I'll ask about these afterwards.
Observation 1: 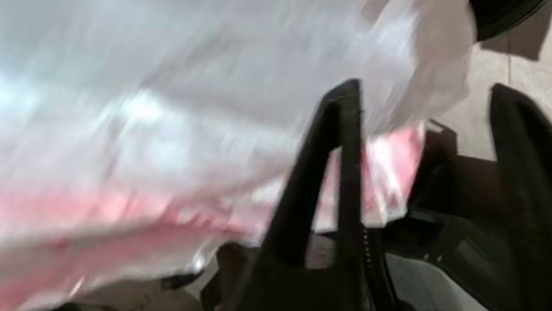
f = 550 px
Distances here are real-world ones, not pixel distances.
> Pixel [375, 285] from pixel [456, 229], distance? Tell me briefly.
Roughly 10.1 centimeters.
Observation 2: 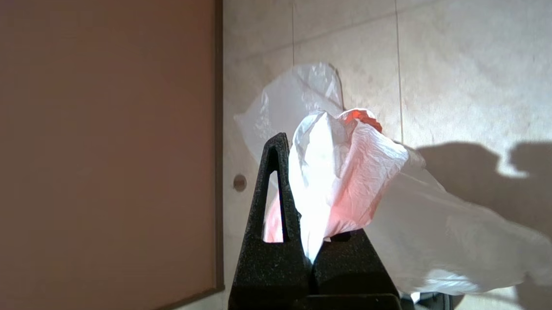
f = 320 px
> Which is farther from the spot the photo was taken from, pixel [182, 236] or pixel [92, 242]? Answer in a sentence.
My answer is pixel [182, 236].
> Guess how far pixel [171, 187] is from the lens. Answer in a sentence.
Pixel [171, 187] sits about 94.9 centimeters away.
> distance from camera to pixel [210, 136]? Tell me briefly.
Close to 109.7 centimeters.
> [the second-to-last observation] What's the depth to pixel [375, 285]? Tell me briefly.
Looks like 55.3 centimeters.
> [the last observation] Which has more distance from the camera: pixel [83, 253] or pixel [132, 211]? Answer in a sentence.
Pixel [132, 211] is deeper.
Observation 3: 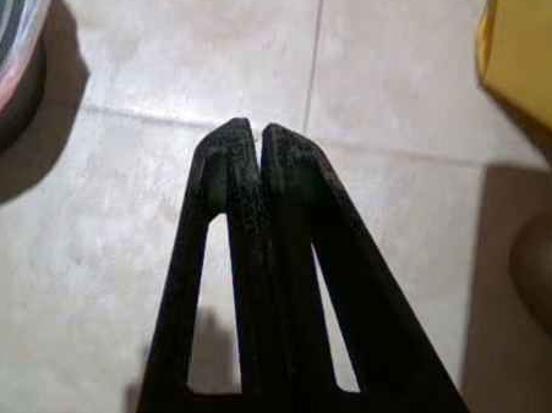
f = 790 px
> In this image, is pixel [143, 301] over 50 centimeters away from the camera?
yes
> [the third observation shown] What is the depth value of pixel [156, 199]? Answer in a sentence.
Its depth is about 74.6 centimeters.
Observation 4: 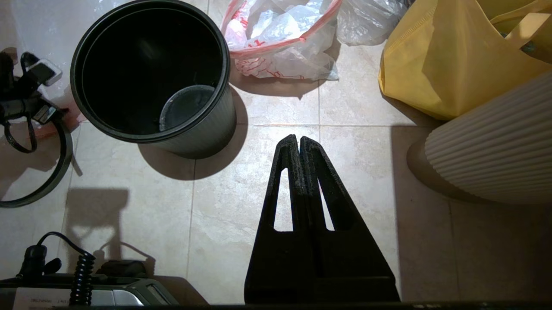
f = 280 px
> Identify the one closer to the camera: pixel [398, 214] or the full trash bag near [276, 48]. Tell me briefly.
Going with the full trash bag near [276, 48].
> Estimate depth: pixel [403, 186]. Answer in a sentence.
I'd estimate 66.6 centimeters.
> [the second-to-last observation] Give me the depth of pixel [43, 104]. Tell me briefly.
About 73.7 centimeters from the camera.
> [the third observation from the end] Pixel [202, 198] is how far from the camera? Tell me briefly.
105.3 centimeters, roughly.
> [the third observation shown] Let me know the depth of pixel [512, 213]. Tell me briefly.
Maybe 79.0 centimeters.
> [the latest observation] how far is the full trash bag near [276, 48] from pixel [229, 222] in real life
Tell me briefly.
Estimated: 40.3 centimeters.
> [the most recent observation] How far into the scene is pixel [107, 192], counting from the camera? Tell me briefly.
67.7 centimeters.
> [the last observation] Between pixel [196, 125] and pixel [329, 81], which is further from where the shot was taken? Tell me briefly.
Farther: pixel [329, 81]
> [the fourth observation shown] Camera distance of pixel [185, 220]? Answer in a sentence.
Pixel [185, 220] sits about 65.9 centimeters away.
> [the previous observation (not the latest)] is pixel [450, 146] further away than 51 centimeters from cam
yes
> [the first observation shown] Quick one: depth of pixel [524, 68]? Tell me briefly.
Roughly 61.1 centimeters.
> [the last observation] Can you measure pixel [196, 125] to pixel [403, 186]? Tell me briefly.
~51.0 centimeters
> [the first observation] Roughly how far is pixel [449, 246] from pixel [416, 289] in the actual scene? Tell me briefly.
Around 5.6 centimeters.
